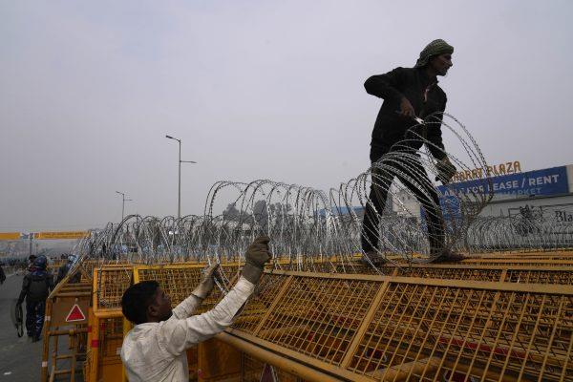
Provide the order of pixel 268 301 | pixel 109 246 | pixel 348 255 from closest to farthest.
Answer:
1. pixel 268 301
2. pixel 348 255
3. pixel 109 246

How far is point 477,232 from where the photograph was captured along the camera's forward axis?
1094 centimetres

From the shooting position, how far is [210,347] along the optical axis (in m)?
3.34

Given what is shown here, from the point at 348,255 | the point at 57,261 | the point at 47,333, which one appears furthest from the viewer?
the point at 57,261

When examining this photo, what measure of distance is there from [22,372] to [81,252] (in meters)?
3.20

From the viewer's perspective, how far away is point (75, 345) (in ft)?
22.3

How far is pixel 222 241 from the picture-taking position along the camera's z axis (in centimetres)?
584

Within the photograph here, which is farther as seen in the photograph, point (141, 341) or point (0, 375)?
point (0, 375)

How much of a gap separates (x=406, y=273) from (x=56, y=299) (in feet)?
19.4

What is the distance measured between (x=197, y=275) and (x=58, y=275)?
370 inches

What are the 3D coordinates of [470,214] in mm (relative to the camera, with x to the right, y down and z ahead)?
(1569, 200, 3410)

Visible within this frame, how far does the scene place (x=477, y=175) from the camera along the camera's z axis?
3461mm

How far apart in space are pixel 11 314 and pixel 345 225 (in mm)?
9466

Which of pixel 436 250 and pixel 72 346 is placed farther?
pixel 72 346

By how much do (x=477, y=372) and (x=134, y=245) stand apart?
7309 mm

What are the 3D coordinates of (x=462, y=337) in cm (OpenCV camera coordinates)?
(81, 67, 184)

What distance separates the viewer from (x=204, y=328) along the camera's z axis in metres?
2.40

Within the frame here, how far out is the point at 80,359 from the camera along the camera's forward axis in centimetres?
766

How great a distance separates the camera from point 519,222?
11.0 meters

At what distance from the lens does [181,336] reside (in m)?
2.40

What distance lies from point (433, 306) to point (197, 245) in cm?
557

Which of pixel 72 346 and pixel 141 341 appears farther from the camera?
pixel 72 346

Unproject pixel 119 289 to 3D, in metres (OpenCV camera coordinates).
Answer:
(-2.14, 1.27, 5.14)
